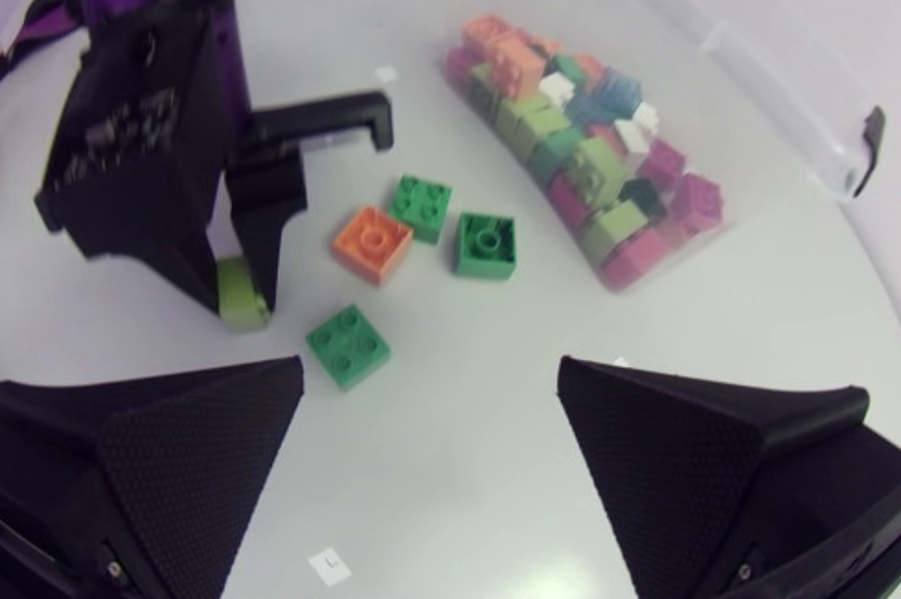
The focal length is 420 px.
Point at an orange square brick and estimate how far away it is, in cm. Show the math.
Position in the image: (370, 241)
Edge pixels: (351, 269), (390, 217)
Size in pixels = √((390 − 351)² + (269 − 217)²) = 65 px
Actual size ≈ 3.6 cm
Distance from the camera = focal length × actual size / size in pixels = 420 × 3.6 / 65 = 23.3 cm
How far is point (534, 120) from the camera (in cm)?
24.8
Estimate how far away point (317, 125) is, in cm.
14.8
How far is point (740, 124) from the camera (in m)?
0.114
